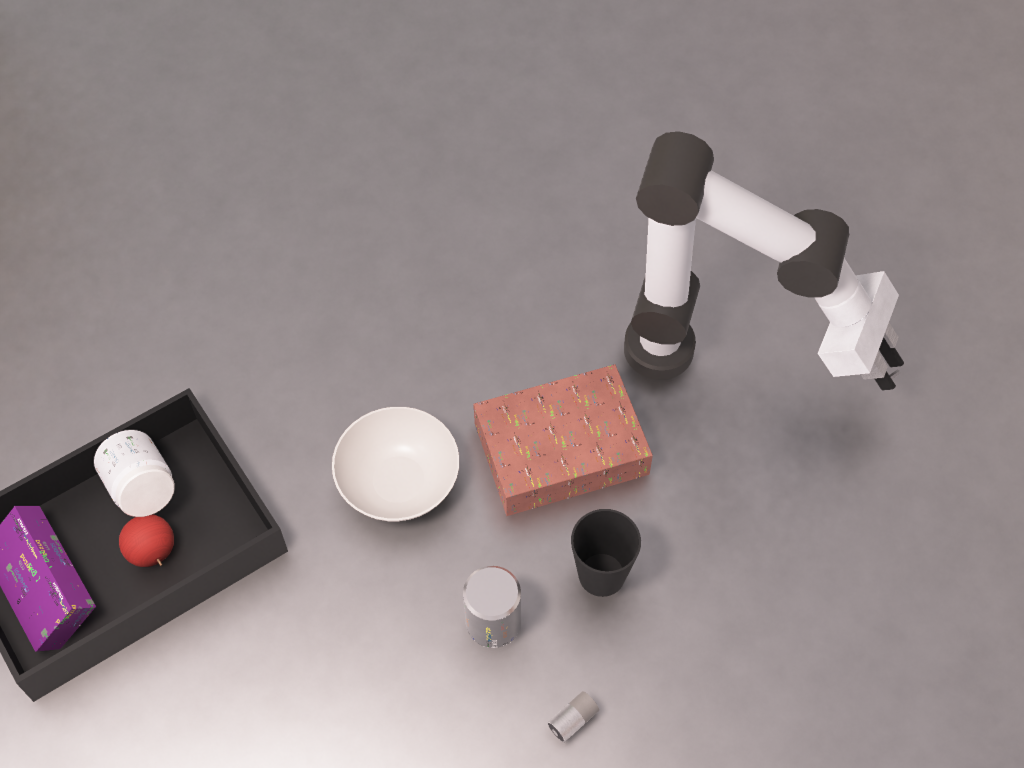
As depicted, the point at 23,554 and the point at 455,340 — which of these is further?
the point at 455,340

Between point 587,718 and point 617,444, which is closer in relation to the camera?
point 587,718

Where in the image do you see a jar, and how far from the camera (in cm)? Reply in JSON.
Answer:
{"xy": [134, 473], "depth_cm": 193.2}

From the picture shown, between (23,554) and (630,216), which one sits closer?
(23,554)

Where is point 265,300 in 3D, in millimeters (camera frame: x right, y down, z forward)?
(-372, -126, 2226)

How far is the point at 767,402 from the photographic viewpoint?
213.3 centimetres

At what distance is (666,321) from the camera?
2.026 m

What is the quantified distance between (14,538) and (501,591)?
65.4cm

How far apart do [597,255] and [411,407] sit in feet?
1.258

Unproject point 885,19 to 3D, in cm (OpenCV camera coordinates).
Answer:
(63.3, -61.8, 250.1)

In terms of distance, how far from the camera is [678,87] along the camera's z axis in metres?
2.429

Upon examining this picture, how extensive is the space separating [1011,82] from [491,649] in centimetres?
129.3

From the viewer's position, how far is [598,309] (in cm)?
221.5

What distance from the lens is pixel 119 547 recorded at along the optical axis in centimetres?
202.3

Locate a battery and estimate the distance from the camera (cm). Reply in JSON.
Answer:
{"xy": [573, 716], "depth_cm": 187.1}

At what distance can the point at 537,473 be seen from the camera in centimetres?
201.1

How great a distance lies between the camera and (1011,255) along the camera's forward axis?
2.259m

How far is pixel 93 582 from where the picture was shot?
199.8 cm

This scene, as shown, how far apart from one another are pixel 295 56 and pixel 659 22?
0.617m
